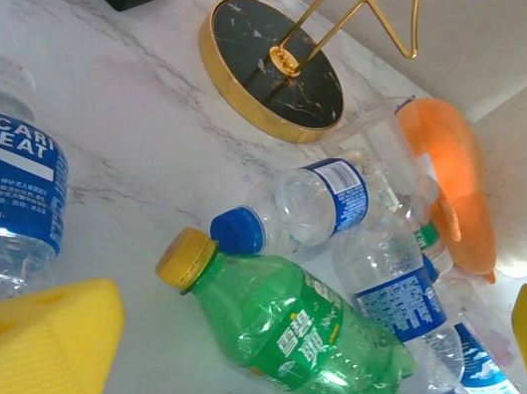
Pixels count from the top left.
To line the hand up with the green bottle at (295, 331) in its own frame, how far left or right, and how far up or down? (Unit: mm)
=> left by 11 millimeters; down by 88 millimeters
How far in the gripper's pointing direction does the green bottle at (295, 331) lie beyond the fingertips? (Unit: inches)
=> 2.5 inches
